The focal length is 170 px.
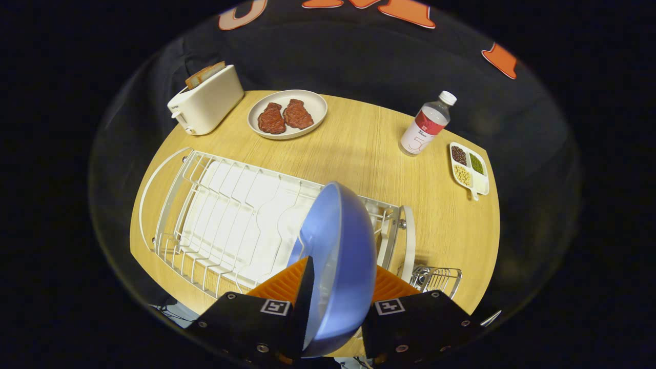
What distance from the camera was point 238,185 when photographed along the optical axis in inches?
11.08

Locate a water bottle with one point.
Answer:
[427, 124]

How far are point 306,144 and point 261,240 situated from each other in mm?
232

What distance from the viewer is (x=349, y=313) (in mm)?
63

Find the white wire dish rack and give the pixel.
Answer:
[225, 216]

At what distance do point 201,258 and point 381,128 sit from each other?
51.4 cm

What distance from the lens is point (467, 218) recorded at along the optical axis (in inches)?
11.59

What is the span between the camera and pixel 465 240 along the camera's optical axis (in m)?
0.274

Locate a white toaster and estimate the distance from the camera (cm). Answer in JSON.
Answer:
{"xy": [207, 100], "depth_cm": 25.1}

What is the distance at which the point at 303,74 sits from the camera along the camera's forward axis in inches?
15.82

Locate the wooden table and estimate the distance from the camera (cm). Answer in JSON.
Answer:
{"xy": [369, 148], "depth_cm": 34.3}

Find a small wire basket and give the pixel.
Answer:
(435, 279)

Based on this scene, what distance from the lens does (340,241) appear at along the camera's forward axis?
9.0 centimetres

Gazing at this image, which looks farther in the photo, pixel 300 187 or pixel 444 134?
pixel 444 134

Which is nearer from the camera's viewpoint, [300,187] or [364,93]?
[300,187]

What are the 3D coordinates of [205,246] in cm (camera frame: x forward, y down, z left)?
(23.8, 12.5, 24.7)

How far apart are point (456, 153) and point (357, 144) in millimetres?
281

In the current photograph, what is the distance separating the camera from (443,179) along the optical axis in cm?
32.9

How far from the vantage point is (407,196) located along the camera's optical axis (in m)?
0.308

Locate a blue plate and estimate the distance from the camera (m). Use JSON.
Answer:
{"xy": [341, 251], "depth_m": 0.086}

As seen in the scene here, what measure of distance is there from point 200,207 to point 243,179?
0.123m

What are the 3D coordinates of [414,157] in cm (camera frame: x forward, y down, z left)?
(34.6, -8.7, -18.6)
